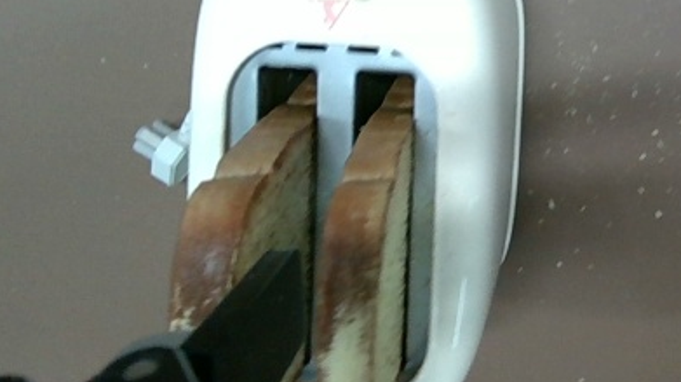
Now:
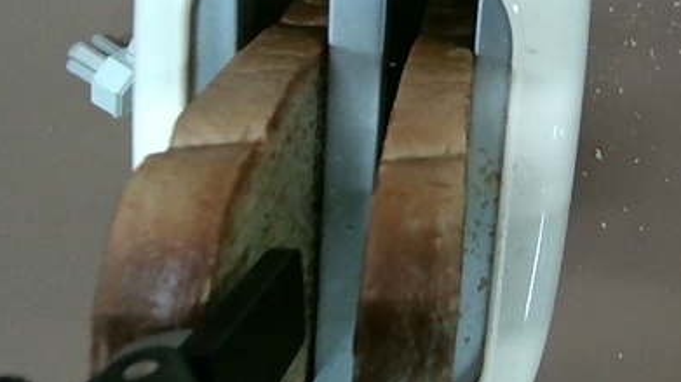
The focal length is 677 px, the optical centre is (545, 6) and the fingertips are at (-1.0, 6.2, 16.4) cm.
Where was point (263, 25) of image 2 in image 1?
[275, 104]
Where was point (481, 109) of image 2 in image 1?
[420, 156]
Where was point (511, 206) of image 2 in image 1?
[442, 224]
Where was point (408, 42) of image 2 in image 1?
[371, 112]
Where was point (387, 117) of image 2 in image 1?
[348, 158]
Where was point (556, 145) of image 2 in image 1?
[474, 180]
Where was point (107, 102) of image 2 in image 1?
[163, 173]
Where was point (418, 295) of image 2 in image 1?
[354, 255]
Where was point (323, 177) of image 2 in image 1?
[315, 208]
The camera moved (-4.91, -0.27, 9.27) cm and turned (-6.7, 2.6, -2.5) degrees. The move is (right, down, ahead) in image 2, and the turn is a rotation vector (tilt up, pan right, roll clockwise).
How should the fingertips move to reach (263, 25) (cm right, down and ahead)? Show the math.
Same point in image 1: (275, 104)
Lens distortion: small
Without the rotation = (275, 104) rotated by (6.7, -2.6, 2.5) degrees = (239, 13)
Parallax in x = 239 - 263 = -24 px
Pixels from centre = 239 - 545 = -306 px
Depth = (focal length * move right - pixels from centre * move ahead) / parallax = (677 * (-4.91) - (-306) * 9.27) / (-24) = (-3324.07 - (-2836.62)) / (-24) = -487.45 / (-24) = 20.3 cm
Right of the camera = (x - centre x) * depth / focal length = (263 - 545) * 20.3 / 677 = -8.5 cm
Down from the camera = (y - centre y) * depth / focal length = (25 - 6) * 20.3 / 677 = 0.6 cm
Offset = (right, down, depth) - fingertips = (-8.5, 0.6, 20.3) - (-1.0, 6.2, 16.4) = (-7.5, -5.6, 3.9) cm
Would closing now pinch that exact spot? no
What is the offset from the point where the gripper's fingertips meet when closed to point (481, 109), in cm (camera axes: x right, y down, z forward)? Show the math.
Same point in image 1: (420, 156)
Lens distortion: small
Without the rotation = (420, 156) rotated by (6.7, -2.6, 2.5) degrees = (386, 70)
Parallax in x = 386 - 481 = -95 px
Pixels from centre = 386 - 545 = -159 px
Depth = (focal length * move right - pixels from centre * move ahead) / parallax = (677 * (-4.91) - (-159) * 9.27) / (-95) = (-3324.07 - (-1473.93)) / (-95) = -1850.14 / (-95) = 19.5 cm
Right of the camera = (x - centre x) * depth / focal length = (481 - 545) * 19.5 / 677 = -1.8 cm
Down from the camera = (y - centre y) * depth / focal length = (109 - 6) * 19.5 / 677 = 3.0 cm
Offset = (right, down, depth) - fingertips = (-1.8, 3.0, 19.5) - (-1.0, 6.2, 16.4) = (-0.8, -3.2, 3.1) cm
Would closing now pinch that exact spot? no
